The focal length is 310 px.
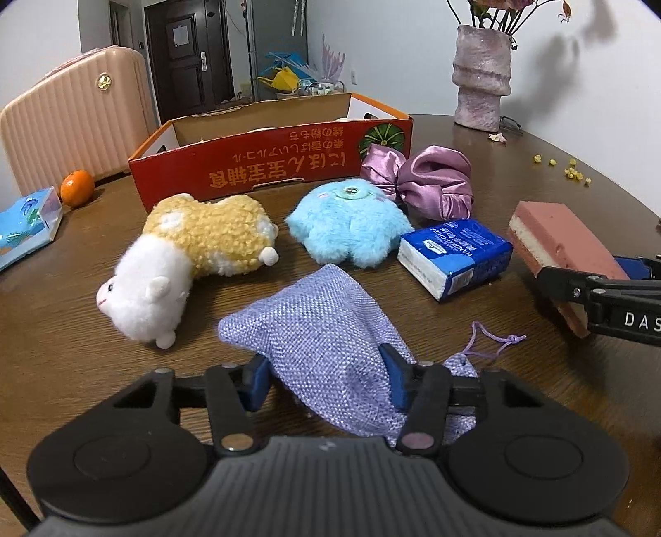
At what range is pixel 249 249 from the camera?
0.200m

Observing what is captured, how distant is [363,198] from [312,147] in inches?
4.80

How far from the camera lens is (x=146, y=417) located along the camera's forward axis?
61mm

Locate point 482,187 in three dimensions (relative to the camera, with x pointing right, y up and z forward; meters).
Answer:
(0.192, 0.111, 0.342)

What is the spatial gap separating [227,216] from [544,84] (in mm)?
824

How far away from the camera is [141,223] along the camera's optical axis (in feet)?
0.996

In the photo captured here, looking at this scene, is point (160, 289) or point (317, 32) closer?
point (160, 289)

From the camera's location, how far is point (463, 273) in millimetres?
190

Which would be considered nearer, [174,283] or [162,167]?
[174,283]

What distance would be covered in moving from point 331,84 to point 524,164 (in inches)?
68.66

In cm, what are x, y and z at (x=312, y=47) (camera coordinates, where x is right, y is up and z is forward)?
(-14.5, 207.3, 223.1)

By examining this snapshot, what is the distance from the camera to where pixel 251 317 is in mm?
140

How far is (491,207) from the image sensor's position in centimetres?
30.4

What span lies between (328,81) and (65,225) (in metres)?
2.291

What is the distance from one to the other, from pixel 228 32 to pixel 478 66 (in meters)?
4.507

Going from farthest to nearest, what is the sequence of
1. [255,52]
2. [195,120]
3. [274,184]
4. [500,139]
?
[255,52] → [500,139] → [195,120] → [274,184]

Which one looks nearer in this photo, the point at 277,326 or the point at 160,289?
the point at 277,326

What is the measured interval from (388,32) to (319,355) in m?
1.613

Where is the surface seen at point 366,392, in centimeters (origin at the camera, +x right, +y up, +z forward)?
(1.6, -4.9, 12.4)

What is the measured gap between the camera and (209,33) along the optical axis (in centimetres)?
315.8

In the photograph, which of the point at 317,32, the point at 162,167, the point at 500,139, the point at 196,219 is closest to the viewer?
the point at 196,219

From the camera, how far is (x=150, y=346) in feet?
0.587

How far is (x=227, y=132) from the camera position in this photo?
477 millimetres
